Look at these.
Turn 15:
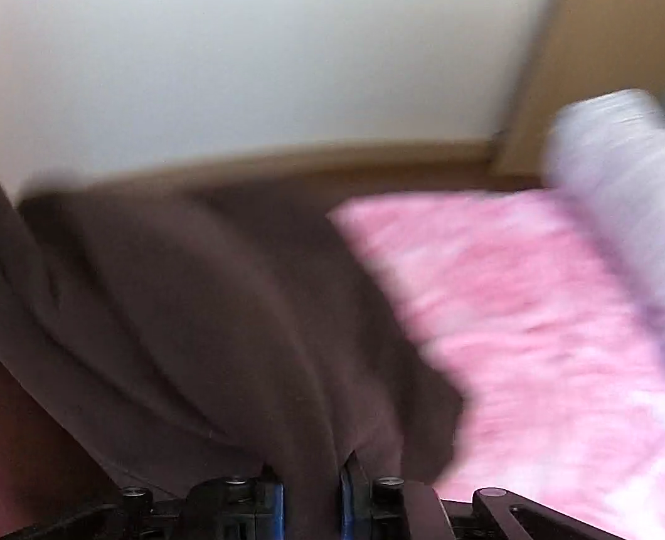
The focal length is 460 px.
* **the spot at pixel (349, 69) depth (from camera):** 1.22 m
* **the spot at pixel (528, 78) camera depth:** 1.37 m
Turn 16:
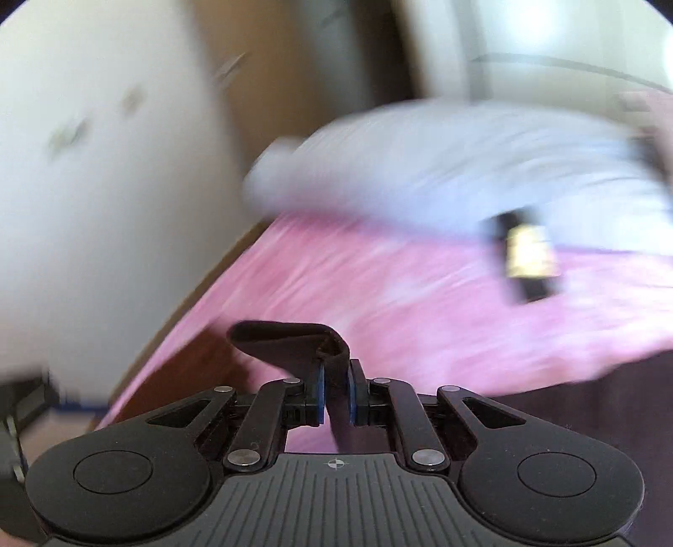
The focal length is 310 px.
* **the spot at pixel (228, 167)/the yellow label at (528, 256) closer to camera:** the yellow label at (528, 256)
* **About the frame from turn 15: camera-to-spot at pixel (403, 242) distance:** 0.40 m
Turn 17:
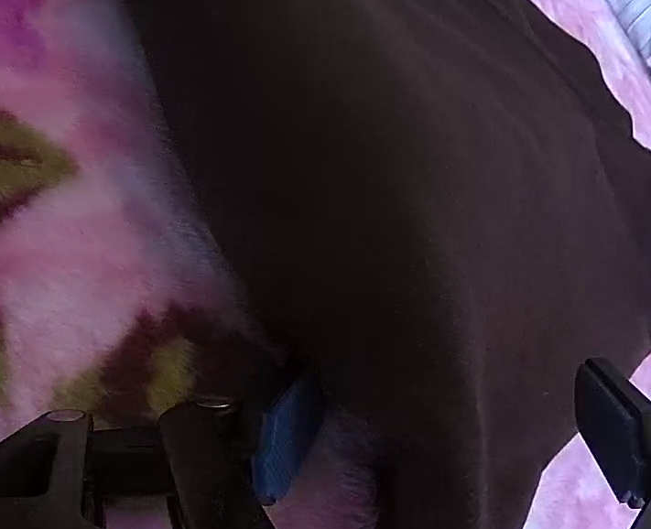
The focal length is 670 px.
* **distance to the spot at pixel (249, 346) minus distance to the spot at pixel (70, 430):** 0.06 m
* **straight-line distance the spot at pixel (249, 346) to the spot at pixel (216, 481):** 0.07 m
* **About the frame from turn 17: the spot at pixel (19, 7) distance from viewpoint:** 0.14 m
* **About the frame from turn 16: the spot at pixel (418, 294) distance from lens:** 0.42 m
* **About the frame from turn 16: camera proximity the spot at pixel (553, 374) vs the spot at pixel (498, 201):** the spot at pixel (553, 374)
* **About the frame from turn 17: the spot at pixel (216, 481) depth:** 0.08 m
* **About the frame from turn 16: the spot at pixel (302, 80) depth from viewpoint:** 1.90 m
